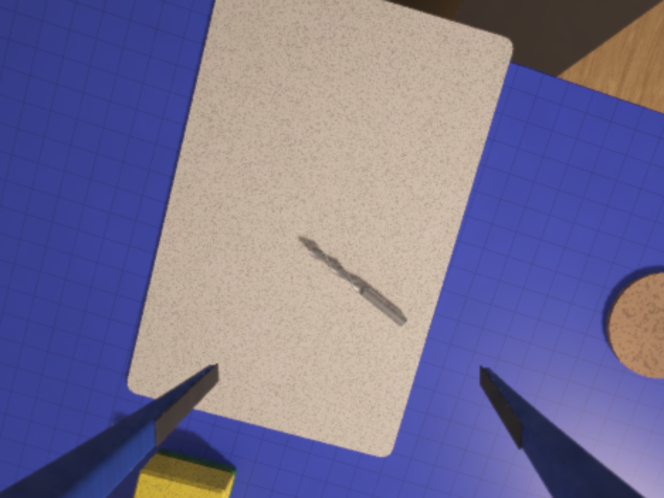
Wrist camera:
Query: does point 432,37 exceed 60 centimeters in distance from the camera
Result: no
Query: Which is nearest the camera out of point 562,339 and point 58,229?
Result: point 562,339
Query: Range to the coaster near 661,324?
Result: 24.6 centimeters
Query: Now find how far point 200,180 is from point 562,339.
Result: 31.4 centimeters
